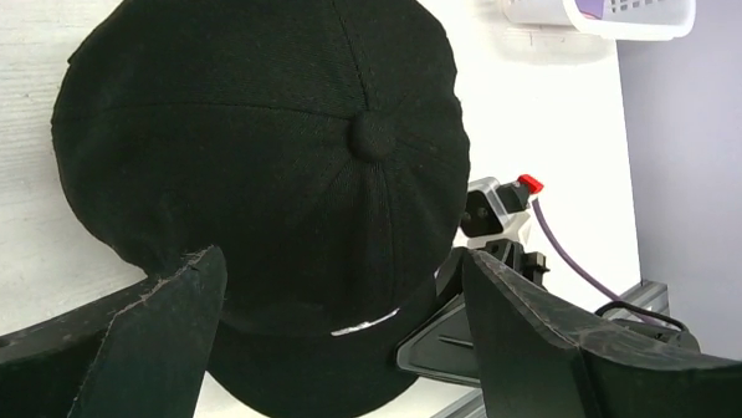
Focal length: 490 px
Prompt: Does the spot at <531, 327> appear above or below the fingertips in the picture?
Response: Below.

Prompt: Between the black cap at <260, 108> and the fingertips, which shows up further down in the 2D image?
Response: The fingertips.

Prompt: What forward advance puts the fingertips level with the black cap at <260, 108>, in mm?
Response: 50 mm.

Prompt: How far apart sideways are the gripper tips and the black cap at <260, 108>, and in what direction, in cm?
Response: Left: 2.9 cm.

